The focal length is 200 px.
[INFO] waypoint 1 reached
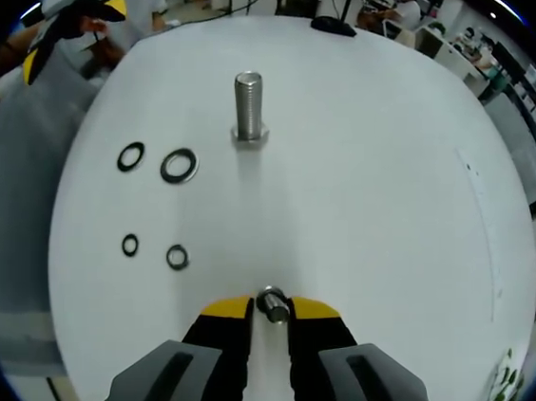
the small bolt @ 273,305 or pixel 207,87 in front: small bolt @ 273,305
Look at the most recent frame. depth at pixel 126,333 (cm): 10.4
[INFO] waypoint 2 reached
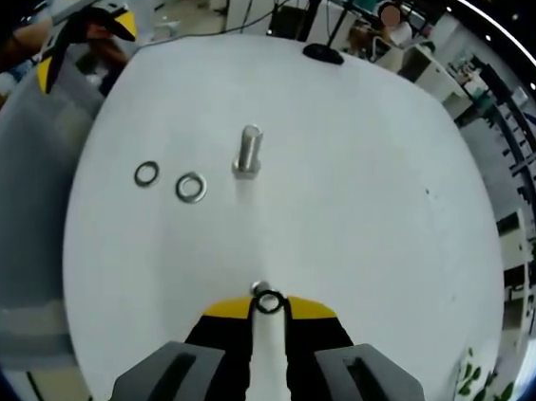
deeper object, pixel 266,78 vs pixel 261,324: pixel 266,78
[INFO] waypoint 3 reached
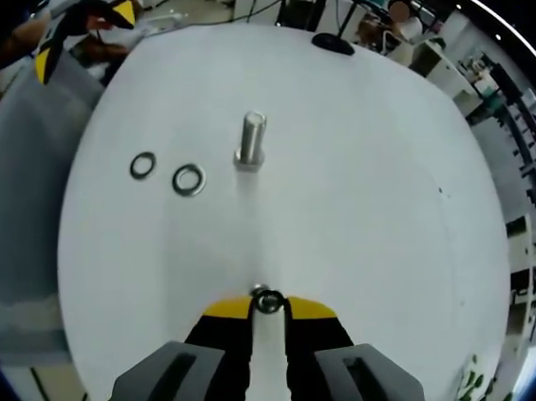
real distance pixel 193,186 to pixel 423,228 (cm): 31.2
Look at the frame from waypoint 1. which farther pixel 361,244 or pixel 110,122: pixel 110,122
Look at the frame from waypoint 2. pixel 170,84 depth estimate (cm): 27.6
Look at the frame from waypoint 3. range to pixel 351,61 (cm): 36.6
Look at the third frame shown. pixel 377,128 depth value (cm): 28.1
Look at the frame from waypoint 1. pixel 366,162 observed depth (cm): 17.5
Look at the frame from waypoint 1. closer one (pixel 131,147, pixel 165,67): pixel 131,147
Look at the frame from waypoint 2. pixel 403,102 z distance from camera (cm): 43.0
